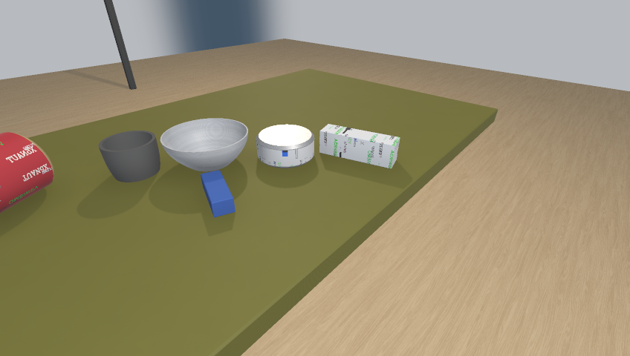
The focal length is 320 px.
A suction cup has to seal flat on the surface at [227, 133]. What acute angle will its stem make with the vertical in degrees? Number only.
59
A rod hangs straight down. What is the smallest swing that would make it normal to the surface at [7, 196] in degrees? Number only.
74
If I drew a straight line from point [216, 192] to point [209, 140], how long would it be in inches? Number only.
6.3
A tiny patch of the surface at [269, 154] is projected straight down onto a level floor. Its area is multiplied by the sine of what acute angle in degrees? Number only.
0
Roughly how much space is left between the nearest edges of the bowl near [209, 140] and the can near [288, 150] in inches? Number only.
0.5
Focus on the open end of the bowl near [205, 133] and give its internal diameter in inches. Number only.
4.4
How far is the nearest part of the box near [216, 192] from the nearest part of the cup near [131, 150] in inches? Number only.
3.0
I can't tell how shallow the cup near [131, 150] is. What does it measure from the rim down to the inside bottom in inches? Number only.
1.6
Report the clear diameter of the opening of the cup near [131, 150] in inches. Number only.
2.3
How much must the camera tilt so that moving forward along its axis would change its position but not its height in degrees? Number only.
31
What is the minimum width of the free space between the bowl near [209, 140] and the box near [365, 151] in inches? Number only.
4.1
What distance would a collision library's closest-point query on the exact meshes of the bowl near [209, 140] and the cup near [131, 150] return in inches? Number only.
0.2
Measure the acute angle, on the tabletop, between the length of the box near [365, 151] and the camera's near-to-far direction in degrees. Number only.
65
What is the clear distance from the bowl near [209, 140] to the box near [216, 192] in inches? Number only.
0.6
